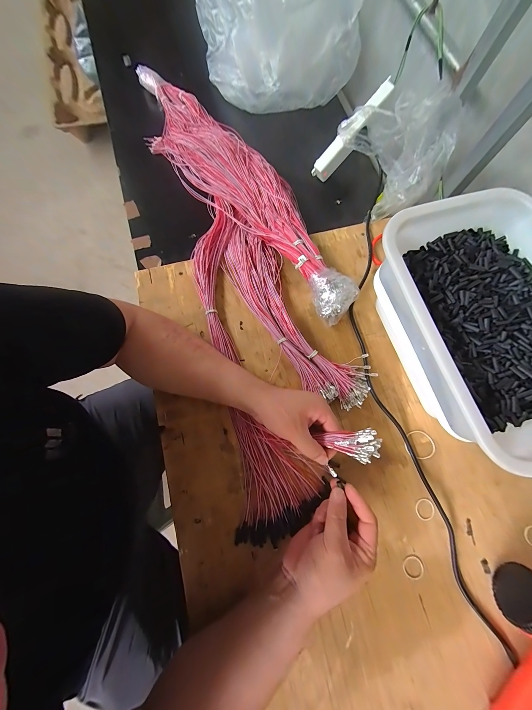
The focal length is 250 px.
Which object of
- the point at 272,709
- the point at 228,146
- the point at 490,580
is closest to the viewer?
the point at 272,709

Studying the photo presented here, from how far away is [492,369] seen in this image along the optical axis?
326mm

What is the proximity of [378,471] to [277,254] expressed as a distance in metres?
0.413

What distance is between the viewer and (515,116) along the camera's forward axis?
1.079 feet

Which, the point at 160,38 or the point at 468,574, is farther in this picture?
the point at 160,38

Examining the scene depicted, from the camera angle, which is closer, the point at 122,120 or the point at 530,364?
the point at 530,364

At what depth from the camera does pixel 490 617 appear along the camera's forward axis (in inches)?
13.63

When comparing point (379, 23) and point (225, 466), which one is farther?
point (379, 23)

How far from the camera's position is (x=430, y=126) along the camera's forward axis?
41.2 cm

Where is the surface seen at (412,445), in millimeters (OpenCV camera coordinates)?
(236, 146, 404)

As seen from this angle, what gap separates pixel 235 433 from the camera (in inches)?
15.80

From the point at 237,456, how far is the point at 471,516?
36.6cm

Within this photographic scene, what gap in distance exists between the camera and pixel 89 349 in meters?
0.346

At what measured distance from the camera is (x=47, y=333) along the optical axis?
306mm

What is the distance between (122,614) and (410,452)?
532mm

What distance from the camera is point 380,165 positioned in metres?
0.527

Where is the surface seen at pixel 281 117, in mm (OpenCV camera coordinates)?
(47, -740, 780)

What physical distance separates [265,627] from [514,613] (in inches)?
12.62

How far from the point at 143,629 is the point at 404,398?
22.39 inches

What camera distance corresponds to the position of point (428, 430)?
0.410 meters

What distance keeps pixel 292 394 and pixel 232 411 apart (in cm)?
11.5

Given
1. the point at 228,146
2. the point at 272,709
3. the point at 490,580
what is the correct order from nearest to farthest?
the point at 272,709 → the point at 490,580 → the point at 228,146

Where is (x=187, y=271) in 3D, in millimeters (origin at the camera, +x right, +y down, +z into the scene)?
(-150, -158, 476)
